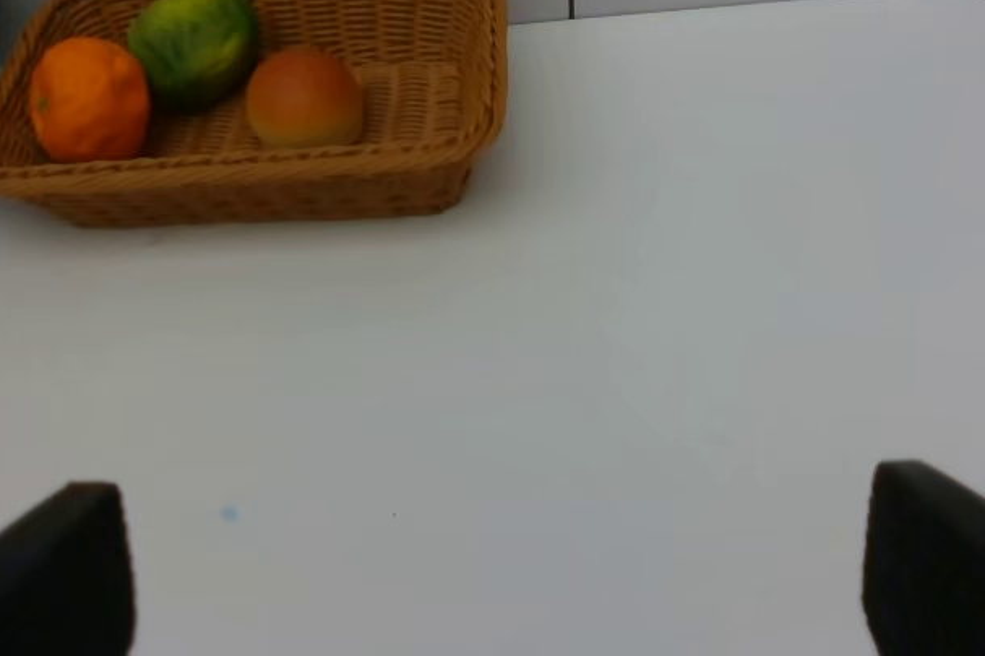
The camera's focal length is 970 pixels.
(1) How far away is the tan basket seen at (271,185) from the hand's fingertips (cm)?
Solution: The gap is 41.3 centimeters.
